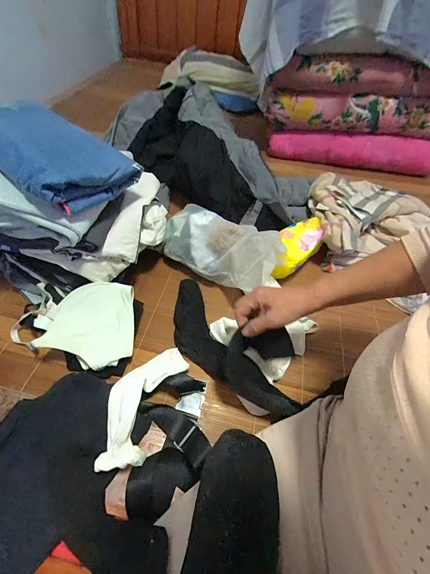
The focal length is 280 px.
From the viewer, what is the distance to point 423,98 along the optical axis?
2.929 ft

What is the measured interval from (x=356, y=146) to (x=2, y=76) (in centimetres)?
176.9

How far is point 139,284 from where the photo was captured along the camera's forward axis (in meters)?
0.627

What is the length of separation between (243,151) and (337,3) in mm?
486

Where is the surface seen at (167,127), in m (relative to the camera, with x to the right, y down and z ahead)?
(-0.150, -0.498, 0.871)

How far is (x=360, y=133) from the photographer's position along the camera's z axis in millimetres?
1013

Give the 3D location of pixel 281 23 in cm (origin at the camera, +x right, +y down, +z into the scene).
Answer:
(17.1, -68.2, 72.8)

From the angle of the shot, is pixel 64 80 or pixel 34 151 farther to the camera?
pixel 64 80

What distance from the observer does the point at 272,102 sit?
0.960 metres

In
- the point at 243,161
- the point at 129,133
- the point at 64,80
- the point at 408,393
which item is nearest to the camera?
the point at 408,393

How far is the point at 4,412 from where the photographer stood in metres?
0.444

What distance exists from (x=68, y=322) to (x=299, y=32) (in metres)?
0.967

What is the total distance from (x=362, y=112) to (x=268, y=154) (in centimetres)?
33.0

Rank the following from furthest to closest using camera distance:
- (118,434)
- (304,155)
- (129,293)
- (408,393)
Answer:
(304,155)
(129,293)
(118,434)
(408,393)

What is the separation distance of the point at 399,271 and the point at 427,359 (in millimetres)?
194

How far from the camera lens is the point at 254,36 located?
0.766m

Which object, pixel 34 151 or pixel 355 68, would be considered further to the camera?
pixel 355 68

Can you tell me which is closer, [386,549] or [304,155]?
[386,549]

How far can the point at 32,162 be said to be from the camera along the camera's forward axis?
419 mm

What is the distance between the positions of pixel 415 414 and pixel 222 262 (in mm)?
447

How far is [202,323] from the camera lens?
57.3cm

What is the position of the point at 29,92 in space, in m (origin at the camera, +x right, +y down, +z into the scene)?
(-1.029, -1.073, 1.529)

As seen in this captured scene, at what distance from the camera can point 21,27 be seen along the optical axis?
50.26 inches
